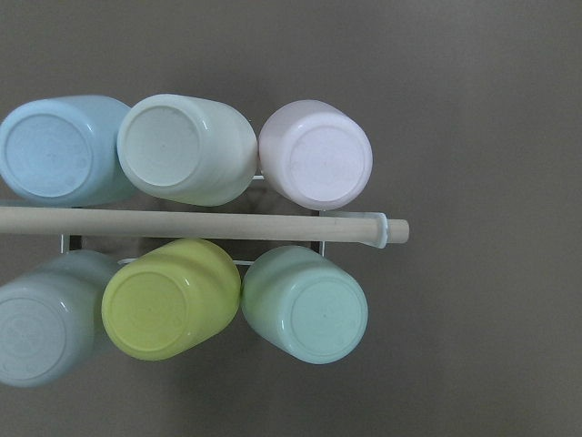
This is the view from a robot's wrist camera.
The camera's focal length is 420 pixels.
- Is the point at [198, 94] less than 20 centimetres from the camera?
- No
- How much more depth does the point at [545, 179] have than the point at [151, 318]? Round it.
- That's about 21 centimetres.
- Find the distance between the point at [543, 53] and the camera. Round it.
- Close to 44 centimetres.
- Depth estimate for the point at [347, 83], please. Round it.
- That's 41 centimetres.
